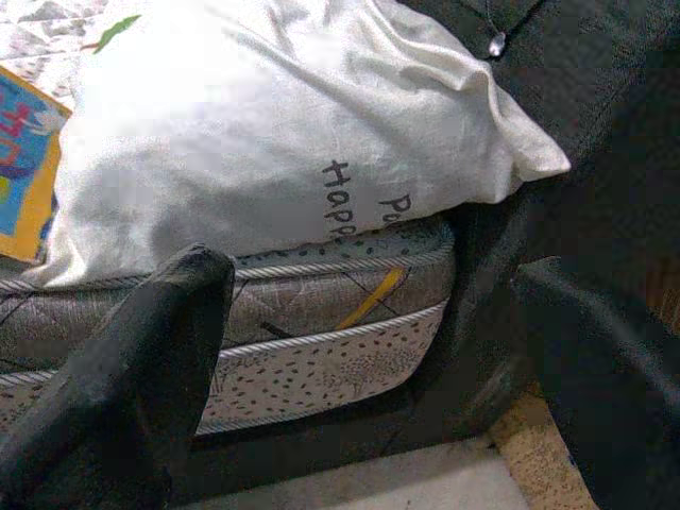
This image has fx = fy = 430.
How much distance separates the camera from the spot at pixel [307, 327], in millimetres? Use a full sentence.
Along the camera's viewing axis, the spot at pixel [307, 327] is 370 mm out.
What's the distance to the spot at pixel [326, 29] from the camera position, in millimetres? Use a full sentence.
The depth of the spot at pixel [326, 29] is 299 mm.
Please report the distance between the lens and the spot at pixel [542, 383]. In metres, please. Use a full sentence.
The spot at pixel [542, 383] has a depth from the camera of 0.092 m.
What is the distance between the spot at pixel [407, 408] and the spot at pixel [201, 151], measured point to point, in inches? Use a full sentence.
In the real scene, the spot at pixel [407, 408] and the spot at pixel [201, 151] are separated by 16.2 in, point to point.
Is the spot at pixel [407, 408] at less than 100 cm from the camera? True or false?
true
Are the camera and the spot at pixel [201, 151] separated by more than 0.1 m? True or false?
true
